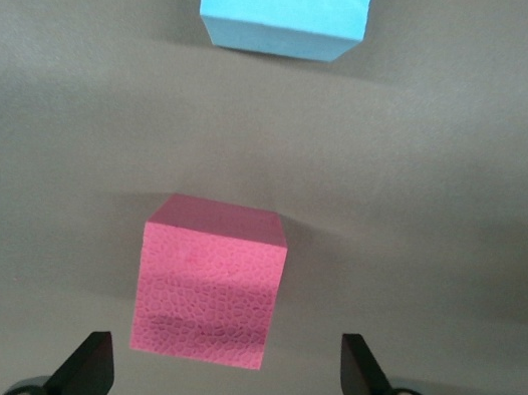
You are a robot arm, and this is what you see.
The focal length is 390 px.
[request] What is the Euclidean distance from the gripper fingertips to the loose red cube at x=208, y=285, in mm?
[reply] 31 mm
